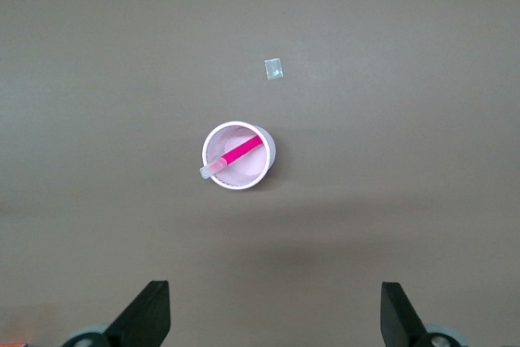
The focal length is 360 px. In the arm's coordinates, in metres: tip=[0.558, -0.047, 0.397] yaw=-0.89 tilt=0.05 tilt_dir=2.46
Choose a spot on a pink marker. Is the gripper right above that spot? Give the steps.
Pink marker: pixel (213, 168)
Spot straight below the gripper: (305, 168)
Error right in the image ≈ -0.118 m
Error up in the image ≈ 0.015 m
Image right, in the arm's axes = (cos(yaw), sin(yaw)) = (cos(-0.89), sin(-0.89)) = (0.629, -0.777)
Image up, in the arm's axes = (-sin(yaw), cos(yaw)) = (0.777, 0.629)
Move = error right * image right + error up * image up = -0.118 * (0.629, -0.777) + 0.015 * (0.777, 0.629) = (-0.063, 0.101) m
Target = tip + move = (0.558, -0.047) + (-0.063, 0.101) = (0.495, 0.054) m
Distance to move = sqrt((-0.063)^2 + 0.101^2) = 0.119 m
Lined up (within 0.02 m)? 0.119 >= 0.02, so no
